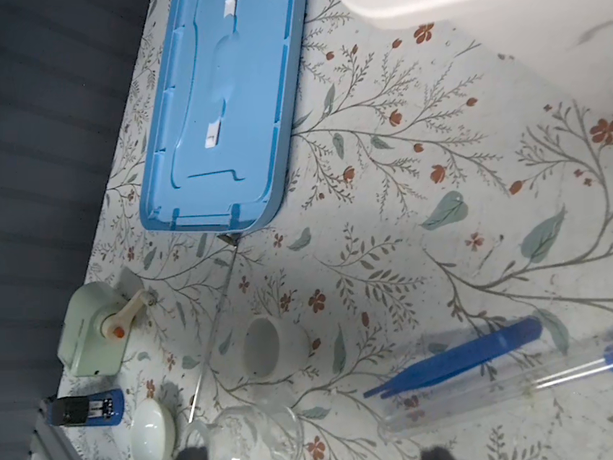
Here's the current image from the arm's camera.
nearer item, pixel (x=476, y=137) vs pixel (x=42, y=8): pixel (x=476, y=137)
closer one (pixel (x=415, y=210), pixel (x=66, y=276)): pixel (x=415, y=210)
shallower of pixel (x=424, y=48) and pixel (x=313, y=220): pixel (x=424, y=48)
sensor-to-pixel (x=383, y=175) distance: 346 mm
